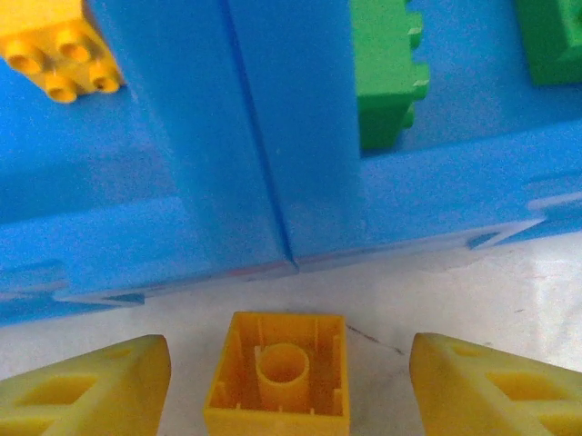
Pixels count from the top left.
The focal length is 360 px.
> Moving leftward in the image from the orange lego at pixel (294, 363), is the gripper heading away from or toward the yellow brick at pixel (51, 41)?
toward
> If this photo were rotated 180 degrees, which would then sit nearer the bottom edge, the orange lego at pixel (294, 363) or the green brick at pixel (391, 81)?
the green brick
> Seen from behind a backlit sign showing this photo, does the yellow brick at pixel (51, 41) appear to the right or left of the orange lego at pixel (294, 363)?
right
